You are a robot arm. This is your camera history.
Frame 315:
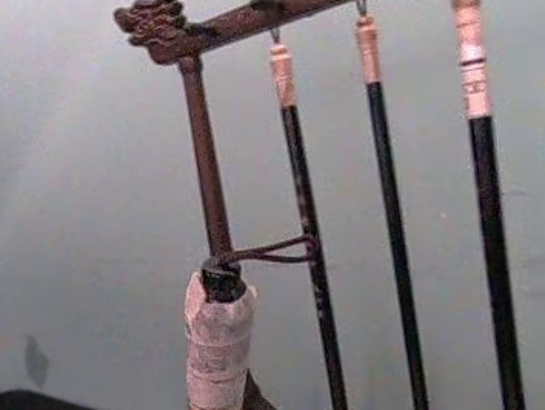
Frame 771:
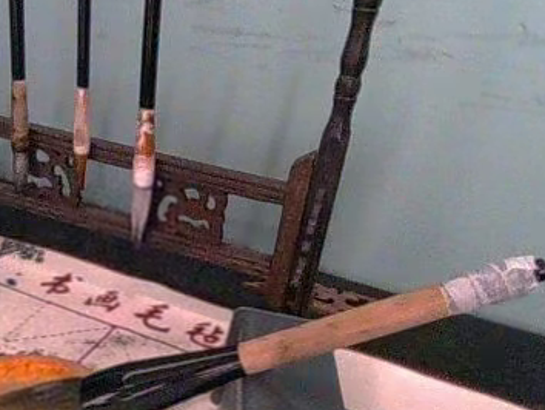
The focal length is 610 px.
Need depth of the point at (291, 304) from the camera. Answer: Roughly 13.1 inches.
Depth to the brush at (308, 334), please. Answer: Roughly 9.5 inches.
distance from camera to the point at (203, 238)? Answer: Roughly 13.8 inches.
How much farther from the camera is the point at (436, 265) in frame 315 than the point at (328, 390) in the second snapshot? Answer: 6.0 inches.
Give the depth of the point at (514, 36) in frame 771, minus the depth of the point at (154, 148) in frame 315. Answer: -6.4 inches.
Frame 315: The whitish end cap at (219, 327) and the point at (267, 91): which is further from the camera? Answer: The point at (267, 91).
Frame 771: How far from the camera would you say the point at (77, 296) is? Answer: Roughly 15.0 inches.
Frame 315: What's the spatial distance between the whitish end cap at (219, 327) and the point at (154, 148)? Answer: Roughly 17.7 inches.
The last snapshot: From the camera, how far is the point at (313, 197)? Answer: Roughly 12.6 inches.
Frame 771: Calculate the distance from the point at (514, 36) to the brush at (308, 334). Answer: Roughly 9.4 inches.
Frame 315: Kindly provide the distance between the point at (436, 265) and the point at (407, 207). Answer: Roughly 1.6 inches.
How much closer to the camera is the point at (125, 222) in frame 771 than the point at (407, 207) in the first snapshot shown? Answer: 2.1 inches.
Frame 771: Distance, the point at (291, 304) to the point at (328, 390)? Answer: Roughly 3.2 inches.
